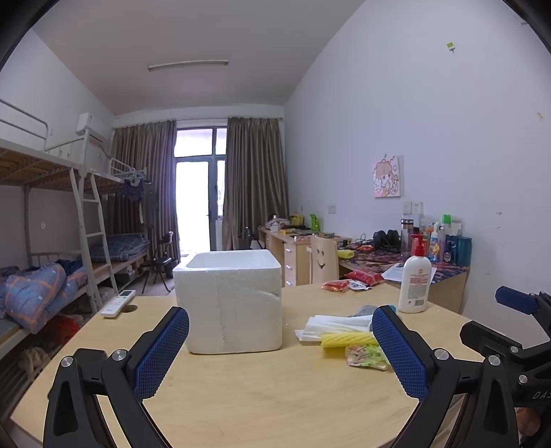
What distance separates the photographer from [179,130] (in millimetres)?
3629

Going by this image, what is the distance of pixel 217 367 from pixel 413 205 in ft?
4.62

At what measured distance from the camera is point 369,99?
1.55 meters

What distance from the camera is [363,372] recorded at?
0.27 metres

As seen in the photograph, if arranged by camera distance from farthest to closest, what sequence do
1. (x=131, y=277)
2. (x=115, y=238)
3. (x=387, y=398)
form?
1. (x=115, y=238)
2. (x=131, y=277)
3. (x=387, y=398)

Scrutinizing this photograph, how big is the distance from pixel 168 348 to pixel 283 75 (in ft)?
12.17

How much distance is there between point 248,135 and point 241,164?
572 millimetres

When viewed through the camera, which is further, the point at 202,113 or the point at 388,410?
the point at 202,113

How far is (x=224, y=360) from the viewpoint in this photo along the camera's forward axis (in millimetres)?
317

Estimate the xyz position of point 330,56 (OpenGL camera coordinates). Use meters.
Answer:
(0.642, 2.040, -2.030)

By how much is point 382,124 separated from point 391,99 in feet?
0.73

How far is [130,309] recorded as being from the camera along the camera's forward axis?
0.48 m

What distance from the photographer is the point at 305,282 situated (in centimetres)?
189.6

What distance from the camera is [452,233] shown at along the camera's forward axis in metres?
0.91

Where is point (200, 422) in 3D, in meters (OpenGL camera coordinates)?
(-0.095, -0.238, -0.175)

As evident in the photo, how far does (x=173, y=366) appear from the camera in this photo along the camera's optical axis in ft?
0.93

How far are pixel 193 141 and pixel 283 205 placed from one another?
2.08 metres

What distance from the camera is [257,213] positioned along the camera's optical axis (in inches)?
150.90

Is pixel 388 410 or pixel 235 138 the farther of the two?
pixel 235 138

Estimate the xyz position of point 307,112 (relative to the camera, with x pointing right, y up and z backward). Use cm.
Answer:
(44.6, 161.4, -287.6)

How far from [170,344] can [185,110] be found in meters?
4.44

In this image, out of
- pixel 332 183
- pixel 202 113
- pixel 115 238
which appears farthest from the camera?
pixel 202 113

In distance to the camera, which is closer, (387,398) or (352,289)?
(387,398)
